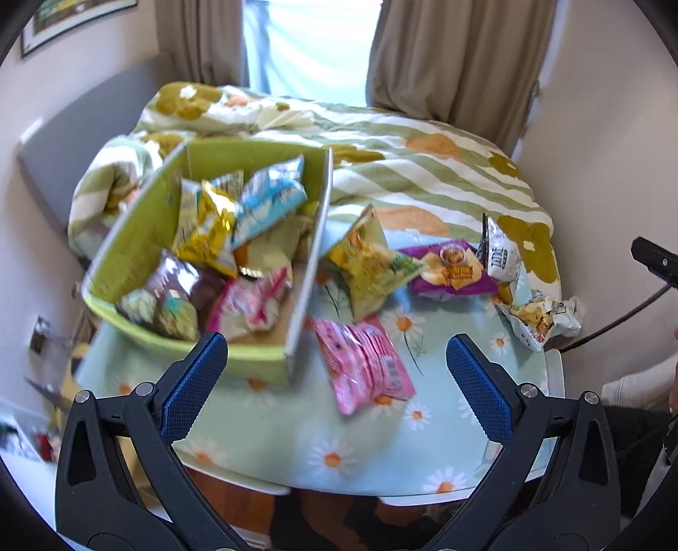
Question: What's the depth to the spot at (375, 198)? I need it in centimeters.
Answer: 77.0 centimeters

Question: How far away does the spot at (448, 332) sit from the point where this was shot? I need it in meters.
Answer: 0.341 meters

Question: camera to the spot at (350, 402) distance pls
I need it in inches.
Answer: 8.5 inches

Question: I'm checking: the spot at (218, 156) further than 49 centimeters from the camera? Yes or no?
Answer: no

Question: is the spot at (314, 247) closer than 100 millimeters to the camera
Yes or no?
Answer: no

